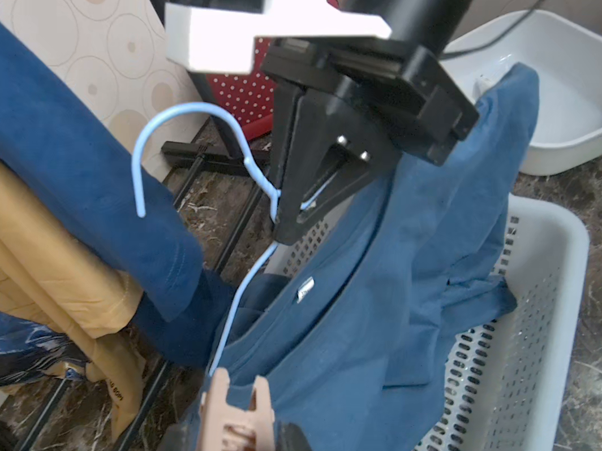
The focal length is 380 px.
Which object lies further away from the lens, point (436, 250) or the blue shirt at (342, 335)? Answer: My answer is point (436, 250).
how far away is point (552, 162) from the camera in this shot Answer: Looks like 50.3 centimetres.
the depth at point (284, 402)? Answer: Close to 25.9 centimetres.
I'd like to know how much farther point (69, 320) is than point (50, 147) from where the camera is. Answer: Approximately 11.9 centimetres.
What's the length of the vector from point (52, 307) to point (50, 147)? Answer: Around 15.8 centimetres.
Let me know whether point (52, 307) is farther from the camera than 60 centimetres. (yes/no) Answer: no
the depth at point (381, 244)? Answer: It's 26.5 centimetres away.
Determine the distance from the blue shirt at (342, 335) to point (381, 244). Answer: They're about 6.4 centimetres apart.
